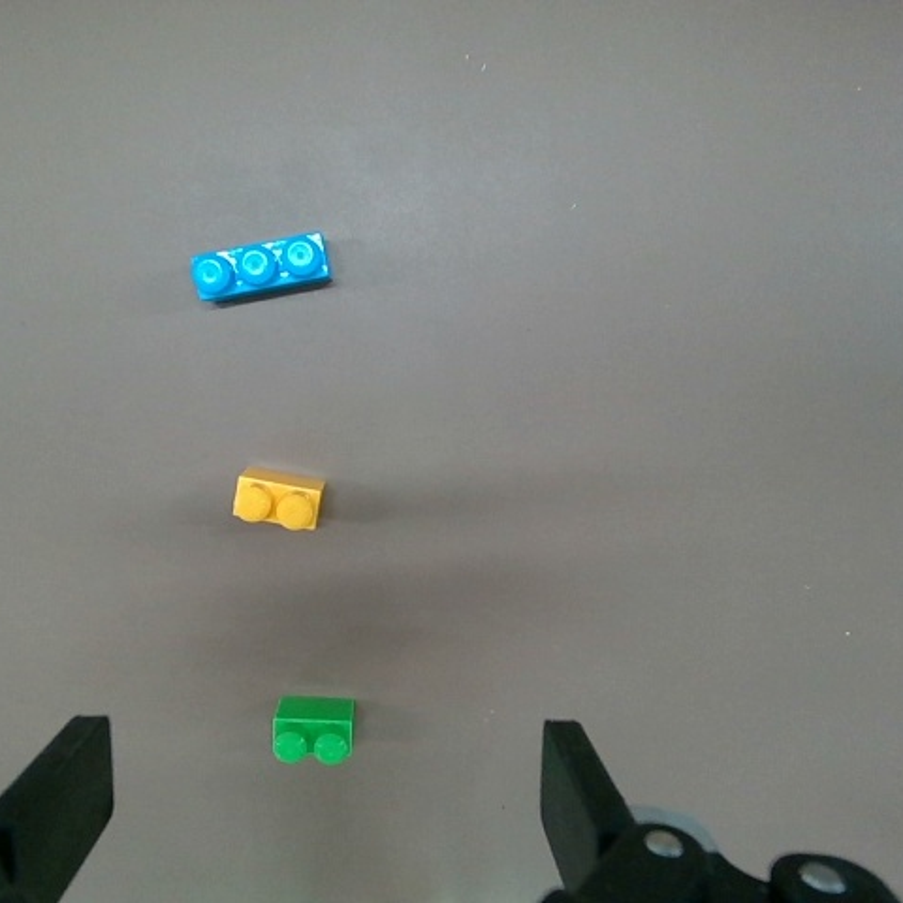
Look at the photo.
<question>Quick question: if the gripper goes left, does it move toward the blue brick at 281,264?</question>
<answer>yep</answer>
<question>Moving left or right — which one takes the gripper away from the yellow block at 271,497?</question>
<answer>right</answer>
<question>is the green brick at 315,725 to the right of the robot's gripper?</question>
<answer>nope</answer>
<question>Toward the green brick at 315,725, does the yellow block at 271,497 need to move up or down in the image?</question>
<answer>down</answer>
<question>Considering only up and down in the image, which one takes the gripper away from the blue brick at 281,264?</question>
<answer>down</answer>
